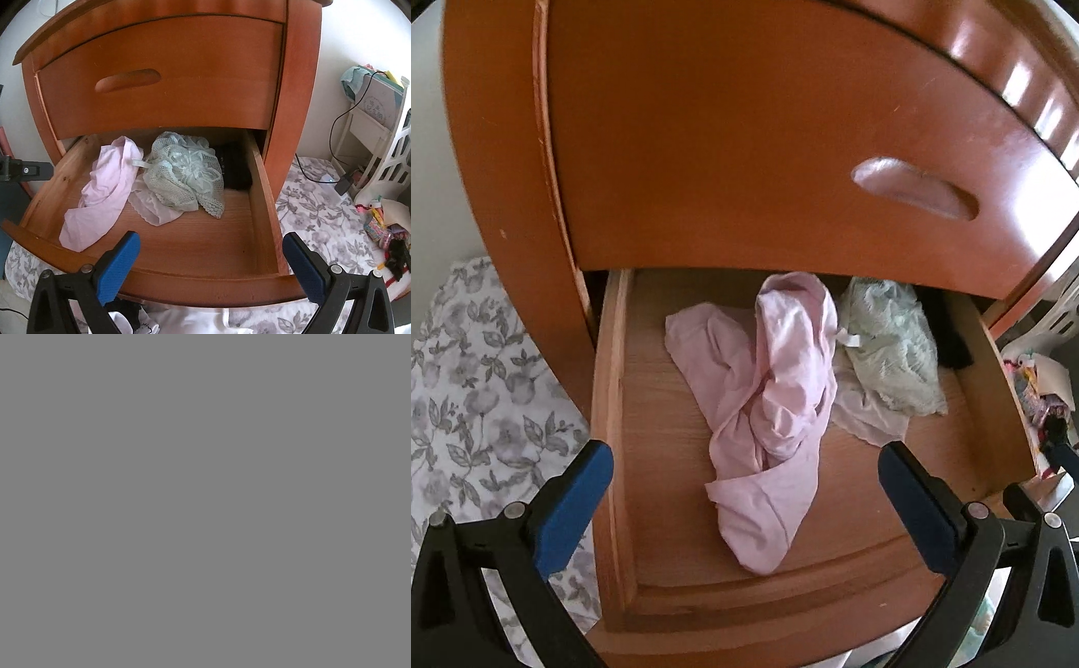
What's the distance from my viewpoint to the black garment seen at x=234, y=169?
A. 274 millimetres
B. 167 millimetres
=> A
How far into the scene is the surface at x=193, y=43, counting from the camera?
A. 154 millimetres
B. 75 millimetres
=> A
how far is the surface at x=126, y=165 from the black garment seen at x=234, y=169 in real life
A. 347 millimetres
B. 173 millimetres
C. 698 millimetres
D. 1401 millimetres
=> B
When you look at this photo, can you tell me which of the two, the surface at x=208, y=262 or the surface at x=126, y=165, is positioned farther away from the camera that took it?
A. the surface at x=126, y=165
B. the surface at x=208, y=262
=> A
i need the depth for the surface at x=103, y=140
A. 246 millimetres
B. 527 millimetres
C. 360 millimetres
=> C
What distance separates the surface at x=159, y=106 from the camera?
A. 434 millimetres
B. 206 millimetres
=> B
